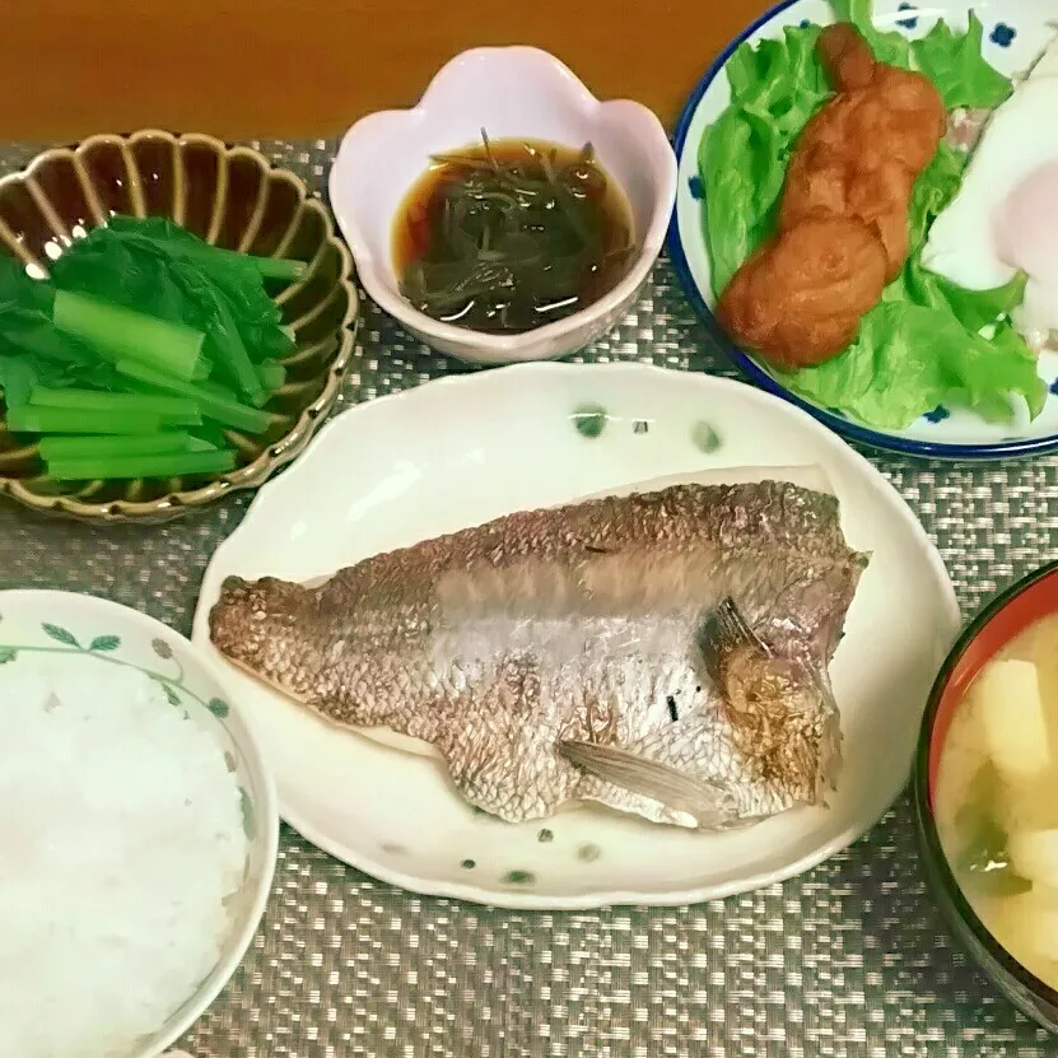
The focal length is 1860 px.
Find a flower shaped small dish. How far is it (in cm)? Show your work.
Position in the image: (500, 117)
Opposite edges: (332, 201), (674, 168)
Size in the image = √((674 - 332)² + (201 - 168)²) = 344 px
Real size ≈ 9.0 cm
Distance = focal length × real size / size in the image = 1860 × 9.0 / 344 = 48.7 cm
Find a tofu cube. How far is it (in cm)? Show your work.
Position in the image: (1014, 718)
Opposite edges: (1002, 661), (1025, 779)
Size in the image = √((1025 - 1002)² + (779 - 661)²) = 120 px
Real size ≈ 2.6 cm
Distance = focal length × real size / size in the image = 1860 × 2.6 / 120 = 40.3 cm
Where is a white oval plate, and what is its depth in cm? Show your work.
Position in the image: (557, 465)
Opposite edges: (200, 599), (945, 643)
Size in the image = √((945 - 200)² + (643 - 599)²) = 746 px
Real size ≈ 18.3 cm
Distance = focal length × real size / size in the image = 1860 × 18.3 / 746 = 45.6 cm
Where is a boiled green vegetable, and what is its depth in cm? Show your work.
Position in the image: (144, 466)
Opposite edges: (47, 472), (236, 460)
Size in the image = √((236 - 47)² + (472 - 460)²) = 189 px
Real size ≈ 4.7 cm
Distance = focal length × real size / size in the image = 1860 × 4.7 / 189 = 46.3 cm
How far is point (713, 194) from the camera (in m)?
0.50
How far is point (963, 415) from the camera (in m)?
0.48
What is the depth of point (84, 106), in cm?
54.2
